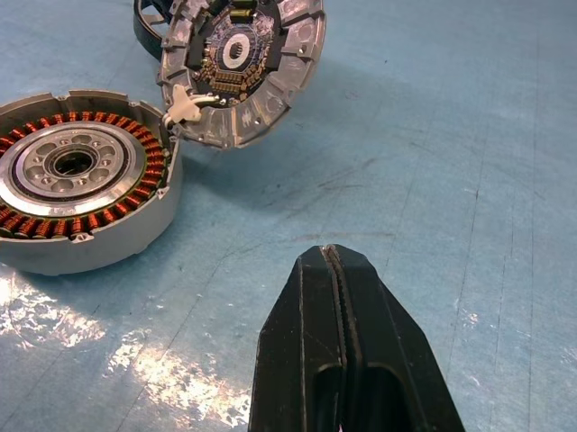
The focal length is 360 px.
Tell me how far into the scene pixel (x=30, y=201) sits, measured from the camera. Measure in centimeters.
15 centimeters
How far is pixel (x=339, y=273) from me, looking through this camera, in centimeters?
8 centimeters
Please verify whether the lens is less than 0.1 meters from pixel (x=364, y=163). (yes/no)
No
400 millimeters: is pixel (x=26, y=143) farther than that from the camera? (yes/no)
No
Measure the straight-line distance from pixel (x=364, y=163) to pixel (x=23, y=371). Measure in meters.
0.19 meters
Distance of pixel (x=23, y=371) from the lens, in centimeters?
14 centimeters
